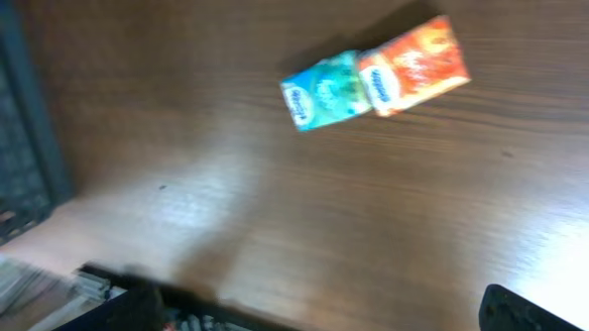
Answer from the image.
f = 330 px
Query: To reach the orange-white pack at (414, 69) starting at the teal pack at (324, 91), which would be the wrong way to move in the image, right or left?
Result: left
Query: A curtain drawn across the picture starting from the right side would cover which first, the orange-white pack at (414, 69) or the teal pack at (324, 91)?
Result: the orange-white pack
